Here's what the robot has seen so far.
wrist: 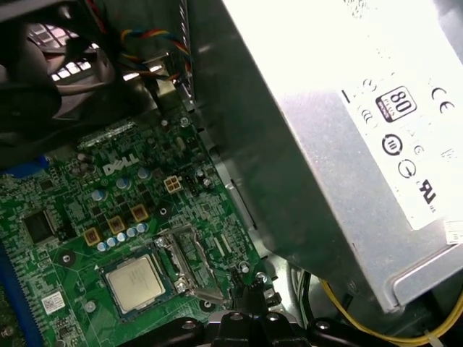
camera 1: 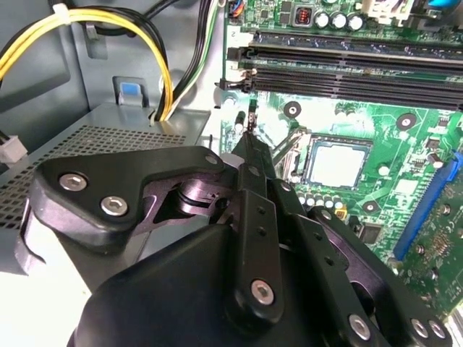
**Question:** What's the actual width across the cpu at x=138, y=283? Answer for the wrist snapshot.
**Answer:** It measures about 0.032 m.

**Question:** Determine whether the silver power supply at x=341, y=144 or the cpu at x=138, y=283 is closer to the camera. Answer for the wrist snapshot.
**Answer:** The silver power supply, it seems.

